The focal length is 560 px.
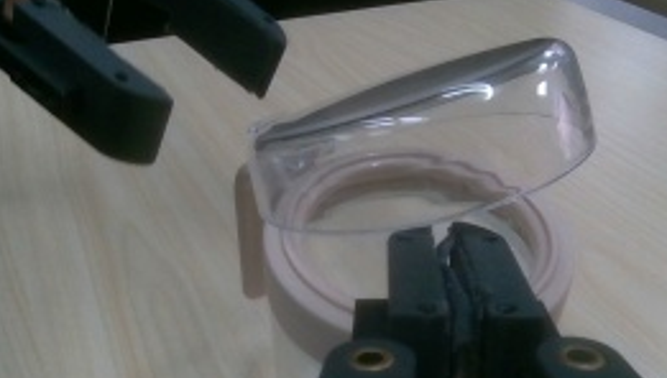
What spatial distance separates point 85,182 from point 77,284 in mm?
82

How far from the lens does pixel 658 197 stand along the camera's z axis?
0.311 meters

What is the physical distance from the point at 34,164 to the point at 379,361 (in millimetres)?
319

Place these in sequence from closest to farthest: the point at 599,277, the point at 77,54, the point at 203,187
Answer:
the point at 77,54 → the point at 599,277 → the point at 203,187

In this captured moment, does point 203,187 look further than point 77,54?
Yes

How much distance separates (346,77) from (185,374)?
0.279 m

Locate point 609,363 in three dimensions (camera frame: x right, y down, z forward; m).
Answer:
(0.034, 0.021, 0.063)

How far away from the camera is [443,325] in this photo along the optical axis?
7.1 centimetres

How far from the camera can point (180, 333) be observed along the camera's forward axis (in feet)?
0.763

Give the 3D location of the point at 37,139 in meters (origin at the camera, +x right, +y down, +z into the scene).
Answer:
(-0.176, -0.029, 0.355)

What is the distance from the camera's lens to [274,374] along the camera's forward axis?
21.4cm

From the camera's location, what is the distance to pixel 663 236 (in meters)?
0.281

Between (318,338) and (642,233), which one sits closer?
(318,338)

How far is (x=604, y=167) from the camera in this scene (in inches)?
13.29

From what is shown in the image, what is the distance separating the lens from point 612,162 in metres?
0.342

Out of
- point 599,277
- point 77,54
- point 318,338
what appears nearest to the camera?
point 318,338

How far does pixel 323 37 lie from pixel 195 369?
1.154 ft

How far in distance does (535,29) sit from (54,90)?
49.4 centimetres

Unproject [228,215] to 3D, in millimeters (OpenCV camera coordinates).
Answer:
(-54, 14, 297)

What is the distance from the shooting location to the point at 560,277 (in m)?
0.124

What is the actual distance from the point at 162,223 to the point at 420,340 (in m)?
0.240

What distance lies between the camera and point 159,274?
0.261 m
